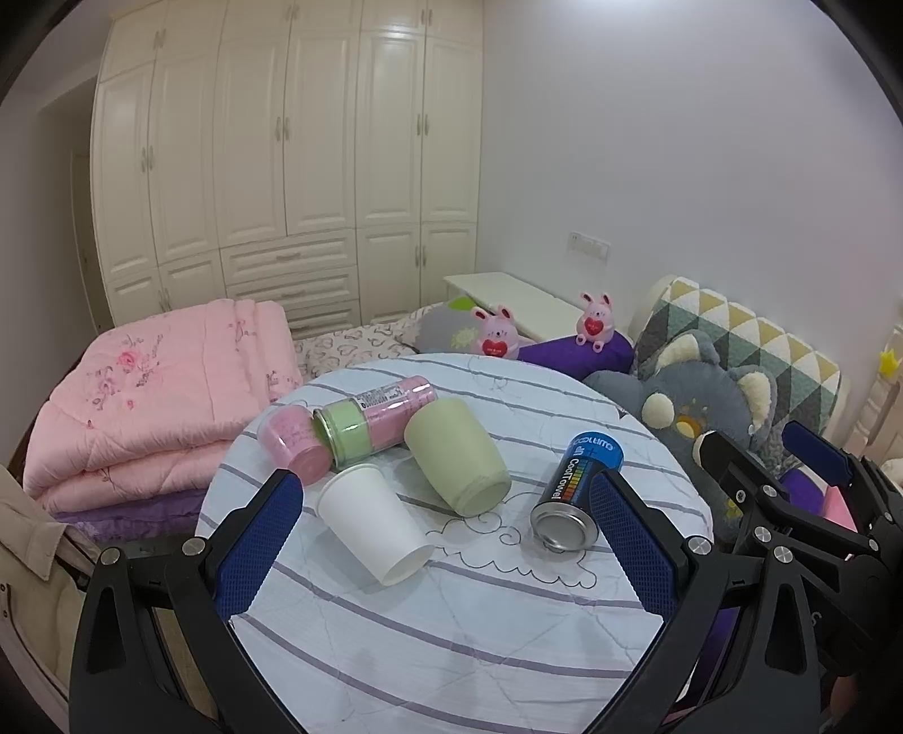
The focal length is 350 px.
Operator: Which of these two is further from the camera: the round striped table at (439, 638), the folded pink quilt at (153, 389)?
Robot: The folded pink quilt
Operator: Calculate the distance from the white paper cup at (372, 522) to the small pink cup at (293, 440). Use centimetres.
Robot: 12.9 centimeters
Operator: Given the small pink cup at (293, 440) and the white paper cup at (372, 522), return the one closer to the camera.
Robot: The white paper cup
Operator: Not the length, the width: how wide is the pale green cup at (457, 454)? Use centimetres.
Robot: 7.2 centimeters
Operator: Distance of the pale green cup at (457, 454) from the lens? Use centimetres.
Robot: 30.7 centimeters
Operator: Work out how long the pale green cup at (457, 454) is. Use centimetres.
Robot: 12.0 centimeters
